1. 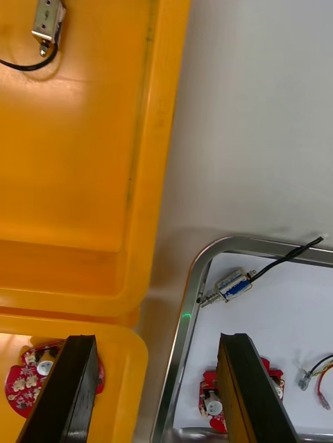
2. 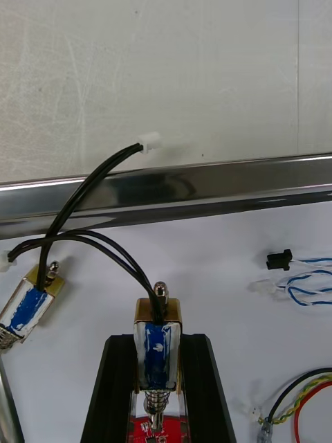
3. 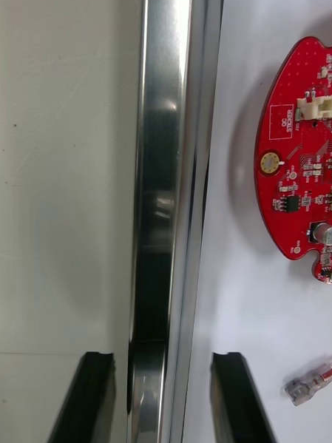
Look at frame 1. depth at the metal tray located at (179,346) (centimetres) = 24.6
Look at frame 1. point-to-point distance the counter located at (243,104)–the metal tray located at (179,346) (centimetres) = 21.7
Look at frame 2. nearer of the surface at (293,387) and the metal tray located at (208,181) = metal tray located at (208,181)
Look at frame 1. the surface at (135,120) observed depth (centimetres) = 21.6
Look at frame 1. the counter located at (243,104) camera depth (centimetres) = 22.0
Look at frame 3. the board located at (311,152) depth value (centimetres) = 8.6
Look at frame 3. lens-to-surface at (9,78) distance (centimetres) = 9.0
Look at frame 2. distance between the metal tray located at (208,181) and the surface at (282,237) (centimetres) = 6.3
